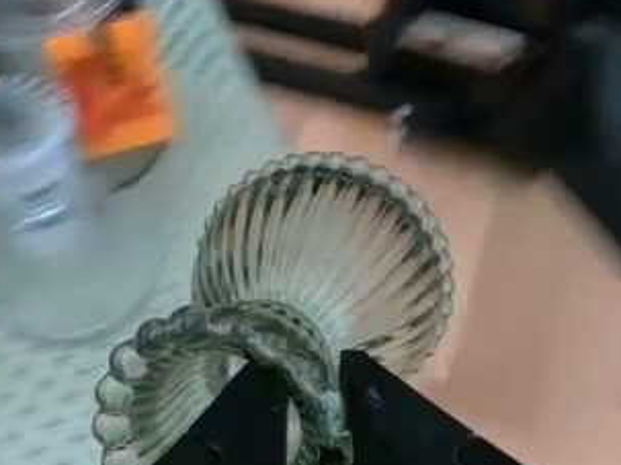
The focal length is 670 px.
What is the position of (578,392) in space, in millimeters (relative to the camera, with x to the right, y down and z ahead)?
(153, 92, 392)

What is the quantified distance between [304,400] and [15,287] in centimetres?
20.2

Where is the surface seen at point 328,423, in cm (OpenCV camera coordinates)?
(0.2, 2.7, 9.3)

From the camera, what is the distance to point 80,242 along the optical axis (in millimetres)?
272

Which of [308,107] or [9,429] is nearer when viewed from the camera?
[9,429]

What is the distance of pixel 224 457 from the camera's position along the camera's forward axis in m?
0.07

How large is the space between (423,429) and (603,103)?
0.616ft

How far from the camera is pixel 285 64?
504mm

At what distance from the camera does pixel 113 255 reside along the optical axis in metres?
0.27

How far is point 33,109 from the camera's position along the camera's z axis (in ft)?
0.64

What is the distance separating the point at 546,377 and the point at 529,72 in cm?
20.7

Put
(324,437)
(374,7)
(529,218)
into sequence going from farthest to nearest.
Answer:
(374,7) → (529,218) → (324,437)

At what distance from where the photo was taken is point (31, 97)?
0.20m

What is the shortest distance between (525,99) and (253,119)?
0.389 ft

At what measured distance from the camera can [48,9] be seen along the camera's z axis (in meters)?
0.22

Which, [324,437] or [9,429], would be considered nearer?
[324,437]

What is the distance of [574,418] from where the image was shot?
1.259ft
